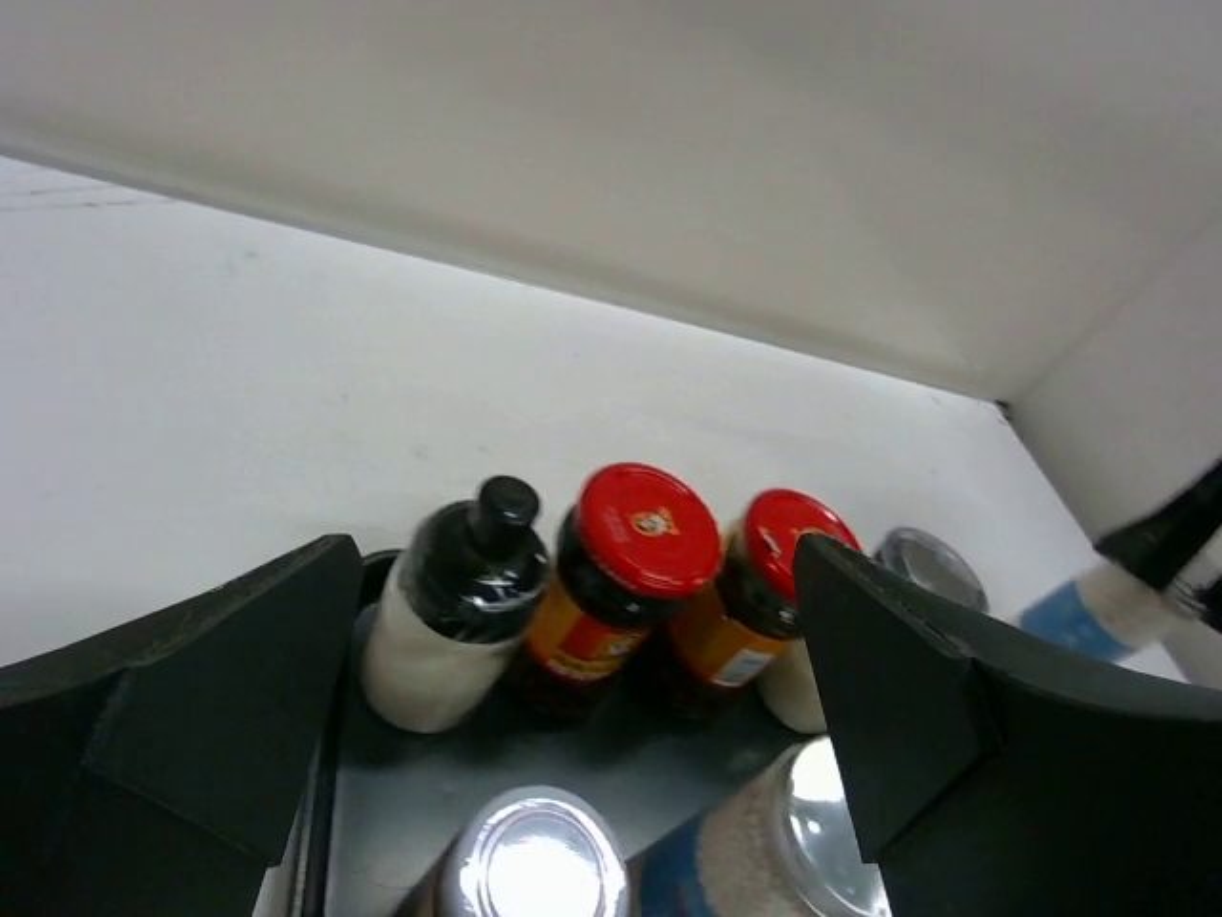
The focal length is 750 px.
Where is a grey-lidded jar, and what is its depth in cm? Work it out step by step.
Location: (930, 568)
Opposite edges: (884, 538), (985, 592)
Apparent size = √((985 - 884)² + (592 - 538)²) = 115 px
True size ≈ 6.0 cm
Distance from the camera = focal length · true size / apparent size = 750 · 6.0 / 115 = 39.1 cm
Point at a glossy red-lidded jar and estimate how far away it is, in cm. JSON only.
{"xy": [648, 533], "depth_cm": 30.7}
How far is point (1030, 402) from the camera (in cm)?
89.7
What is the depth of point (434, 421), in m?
0.489
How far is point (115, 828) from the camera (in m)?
0.077
